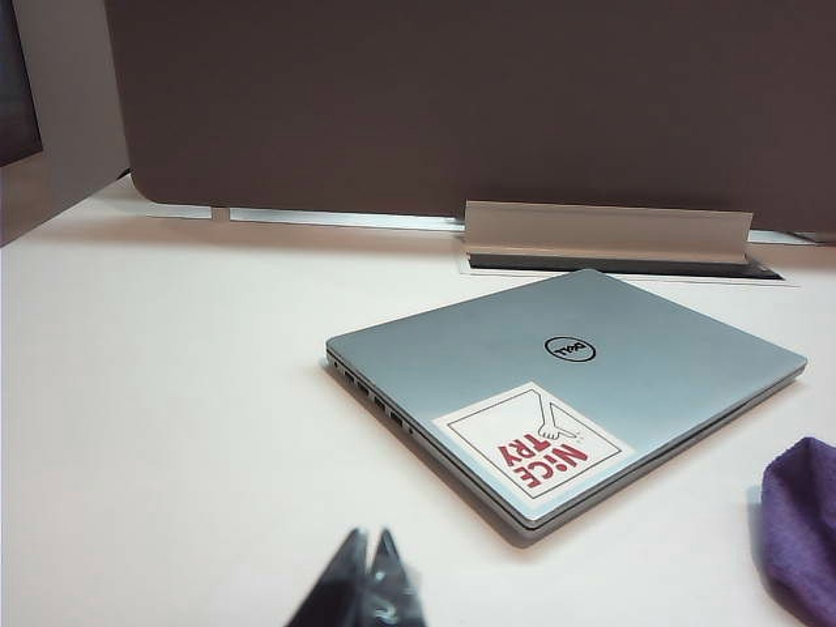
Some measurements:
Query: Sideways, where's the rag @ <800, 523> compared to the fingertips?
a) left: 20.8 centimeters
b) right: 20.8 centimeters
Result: b
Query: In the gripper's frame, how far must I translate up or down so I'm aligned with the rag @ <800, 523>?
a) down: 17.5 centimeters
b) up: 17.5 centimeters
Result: a
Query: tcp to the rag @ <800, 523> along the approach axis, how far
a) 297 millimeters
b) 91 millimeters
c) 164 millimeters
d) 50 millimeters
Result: c
